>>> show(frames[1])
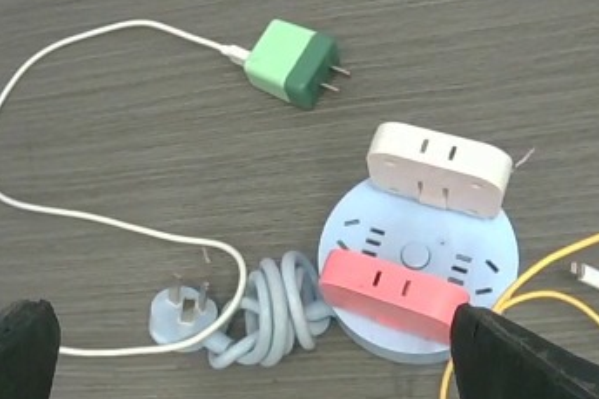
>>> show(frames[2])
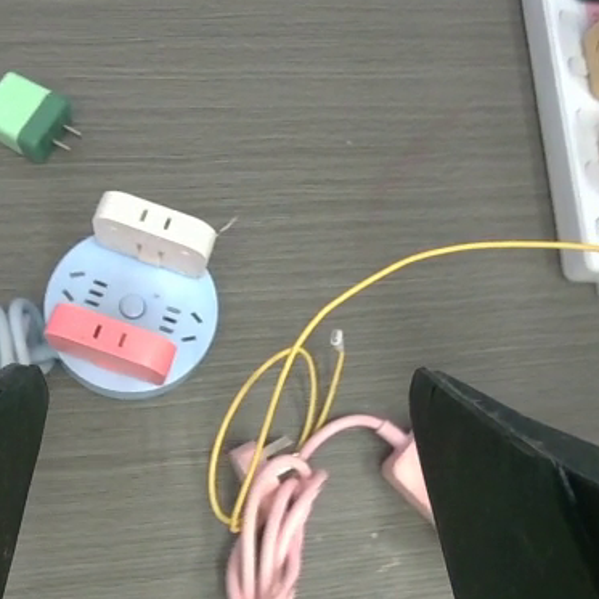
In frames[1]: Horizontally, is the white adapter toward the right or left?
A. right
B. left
A
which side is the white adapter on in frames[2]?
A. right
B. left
B
